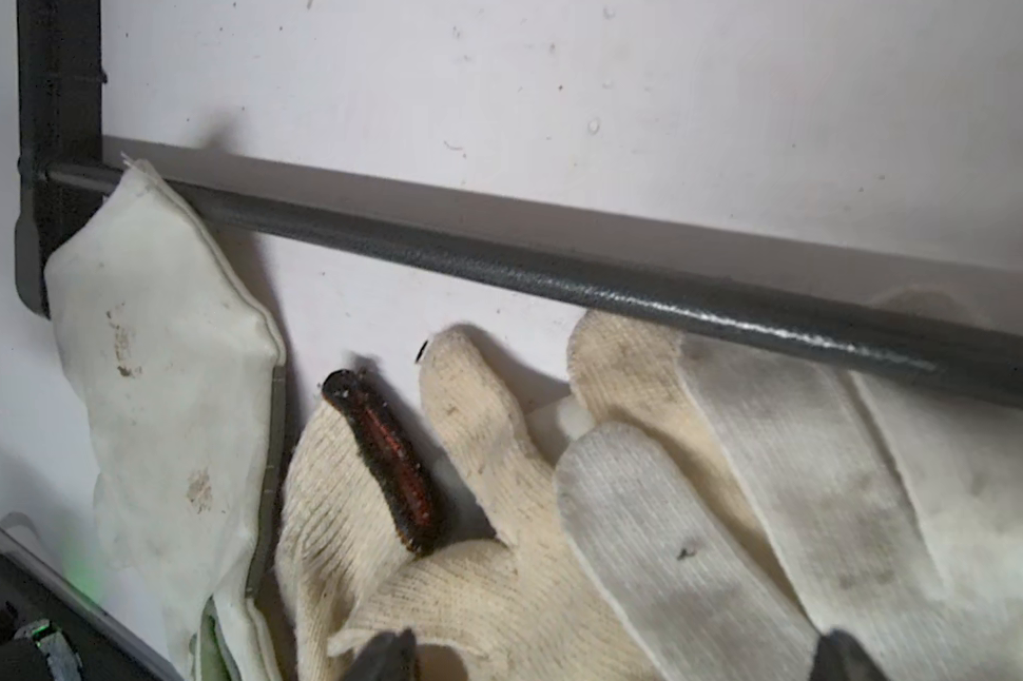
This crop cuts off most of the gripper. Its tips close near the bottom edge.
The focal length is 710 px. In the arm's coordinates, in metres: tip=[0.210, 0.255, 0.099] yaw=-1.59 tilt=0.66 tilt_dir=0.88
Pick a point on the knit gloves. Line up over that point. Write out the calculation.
Knit gloves: at (686, 596)
Where the gripper would land: (776, 489)
Offset right in the image ≈ -0.017 m
Offset up in the image ≈ -0.023 m
Image right, in the arm's axes = (cos(yaw), sin(yaw)) = (cos(-1.59), sin(-1.59)) = (-0.019, -1.000)
Image up, in the arm's axes = (-sin(yaw), cos(yaw)) = (1.000, -0.019)
Move = offset right × image right + offset up × image up = -0.017 × (-0.019, -1.000) + (-0.023) × (1.000, -0.019) = (-0.023, 0.017) m
Goal = tip + move = (0.210, 0.255) + (-0.023, 0.017) = (0.187, 0.272) m
Length of the move = √((-0.023)² + 0.017²) = 0.029 m
Lined up before the move (within 0.02 m)? 0.029 ≥ 0.02, so no
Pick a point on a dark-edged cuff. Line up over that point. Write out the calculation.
Dark-edged cuff: at (385, 453)
Where the gripper would land: (776, 489)
Offset right in the image ≈ -0.133 m
Offset up in the image ≈ -0.019 m, ignoring height (the point only appears above the landing spot because of the viewpoint)
Image right, in the arm's axes = (cos(yaw), sin(yaw)) = (cos(-1.59), sin(-1.59)) = (-0.019, -1.000)
Image up, in the arm's axes = (-sin(yaw), cos(yaw)) = (1.000, -0.019)
Move = offset right × image right + offset up × image up = -0.133 × (-0.019, -1.000) + (-0.019) × (1.000, -0.019) = (-0.016, 0.133) m
Goal = tip + move = (0.210, 0.255) + (-0.016, 0.133) = (0.194, 0.388) m
Length of the move = √((-0.016)² + 0.133²) = 0.134 m
Lined up before the move (within 0.02 m)? 0.134 ≥ 0.02, so no
